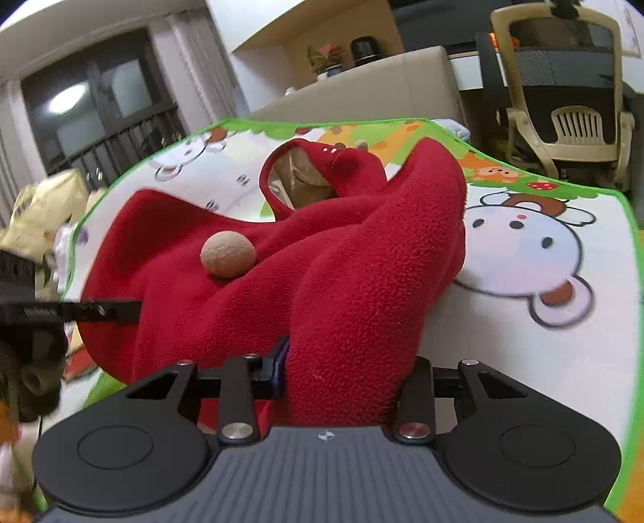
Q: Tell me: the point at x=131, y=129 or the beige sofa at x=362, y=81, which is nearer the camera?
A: beige sofa at x=362, y=81
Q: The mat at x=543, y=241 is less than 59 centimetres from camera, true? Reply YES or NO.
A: YES
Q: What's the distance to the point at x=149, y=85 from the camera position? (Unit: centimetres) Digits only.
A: 203.1
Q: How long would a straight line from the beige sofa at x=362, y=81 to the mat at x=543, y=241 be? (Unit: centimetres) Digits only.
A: 137.0
